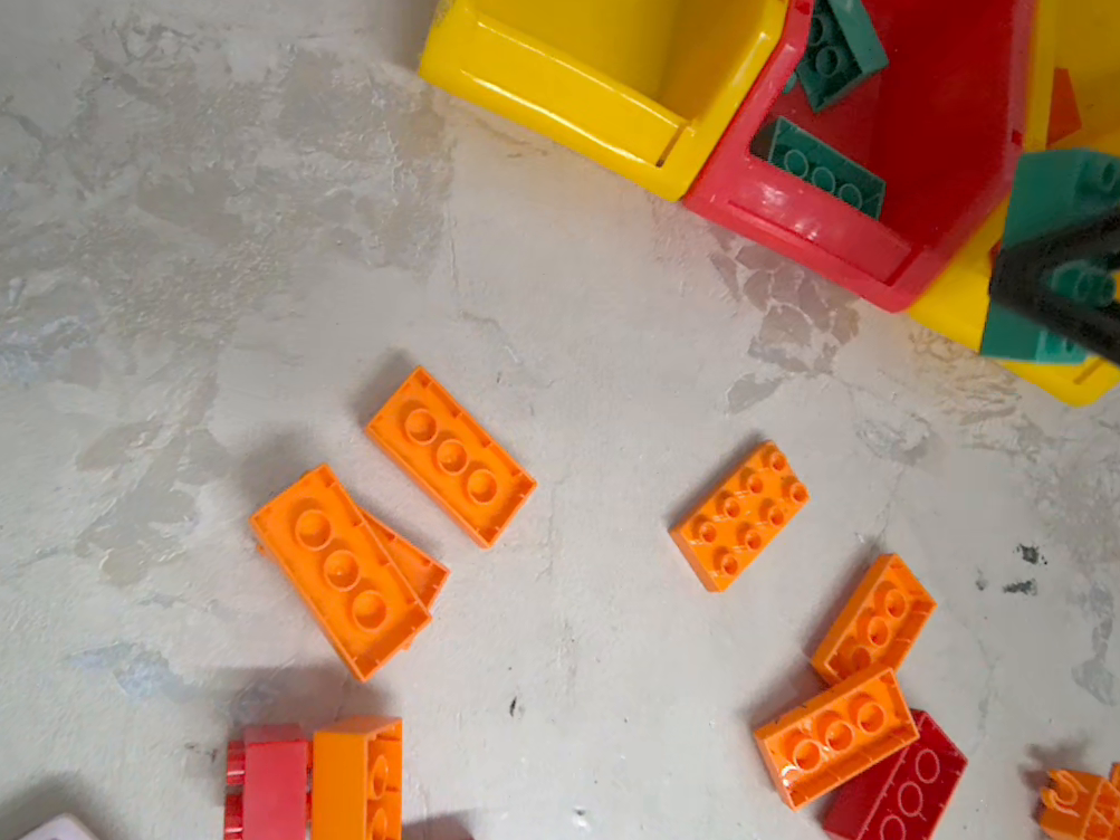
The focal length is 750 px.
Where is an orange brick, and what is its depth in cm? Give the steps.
Pixel: (432, 438)
Opposite edges: (391, 397), (512, 517)
Size in pixels = √((512 - 391)² + (517 - 397)²) = 170 px
Real size ≈ 6.3 cm
Depth = focal length · real size / size in pixels = 750 · 6.3 / 170 = 27.8 cm
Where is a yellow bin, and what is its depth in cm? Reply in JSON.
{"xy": [611, 10], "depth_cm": 35.0}
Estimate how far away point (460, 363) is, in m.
0.306
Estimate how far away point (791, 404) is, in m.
0.355
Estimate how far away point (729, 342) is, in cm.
34.9
